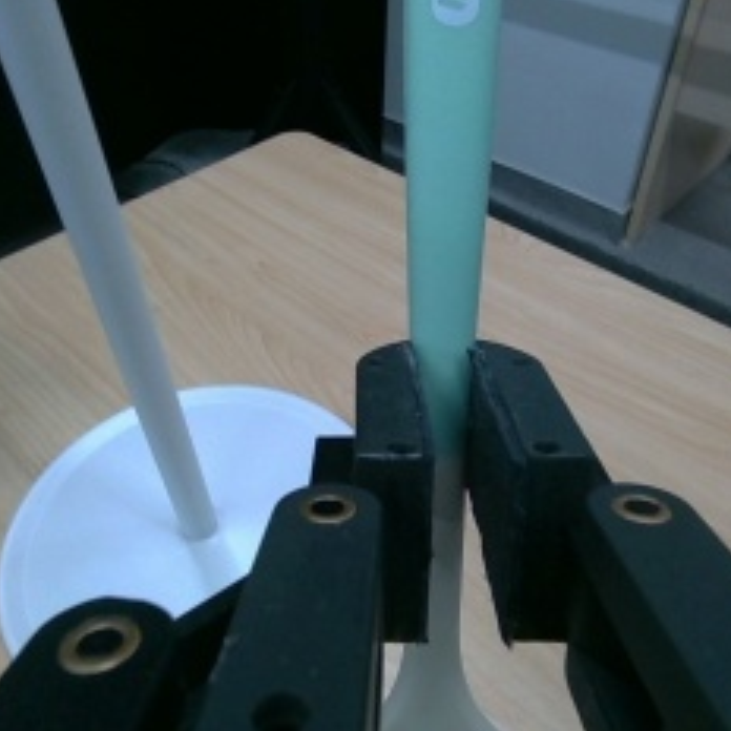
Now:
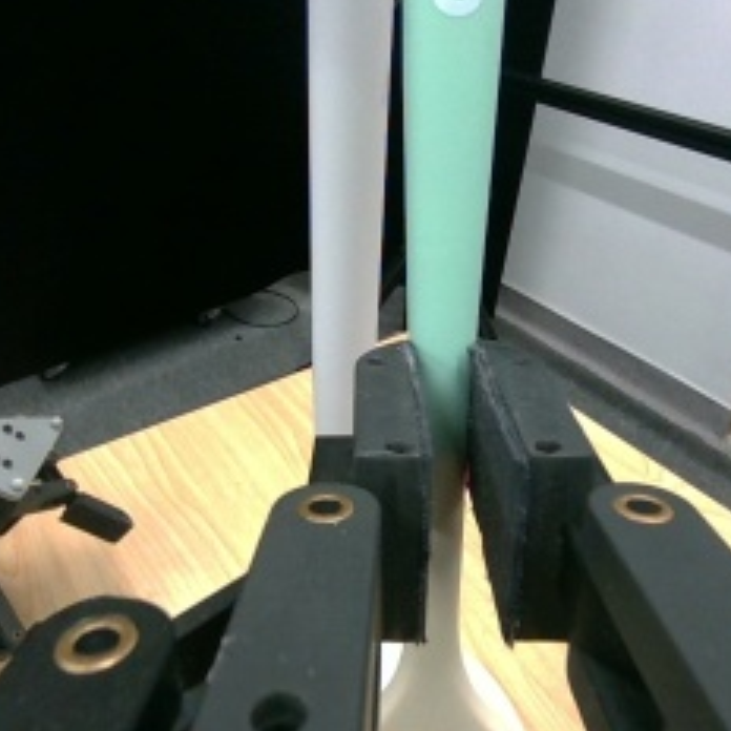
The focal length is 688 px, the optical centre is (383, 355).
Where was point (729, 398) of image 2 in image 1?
[620, 203]
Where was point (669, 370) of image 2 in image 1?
[562, 184]
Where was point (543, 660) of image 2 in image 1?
hidden
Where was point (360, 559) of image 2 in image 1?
on the gripper
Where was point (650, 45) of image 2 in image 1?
out of view
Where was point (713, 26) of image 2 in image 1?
out of view
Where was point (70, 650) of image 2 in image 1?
on the gripper
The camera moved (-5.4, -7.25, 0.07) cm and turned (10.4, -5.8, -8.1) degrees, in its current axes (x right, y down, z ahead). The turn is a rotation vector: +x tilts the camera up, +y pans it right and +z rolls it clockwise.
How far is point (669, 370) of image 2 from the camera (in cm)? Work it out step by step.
Same point in image 1: (562, 184)
Lens distortion: small
Without the rotation = (562, 184) rotated by (-10.4, 5.8, 8.1) degrees = (647, 340)
Shift in y = 340 - 370 = -30 px
Pixels from centre = 340 - 355 = -15 px
Depth = (focal length * move down - pixels from centre * move ahead) / shift = (688 * (-7.25) - (-15) * 0.07) / (-30) = (-4988 - (-1.05)) / (-30) = -4986.95 / (-30) = 166.2 cm
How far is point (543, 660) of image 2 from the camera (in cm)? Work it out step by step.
Same point in image 1: hidden, so can't triangulate
Depth ≈ 42.7 cm
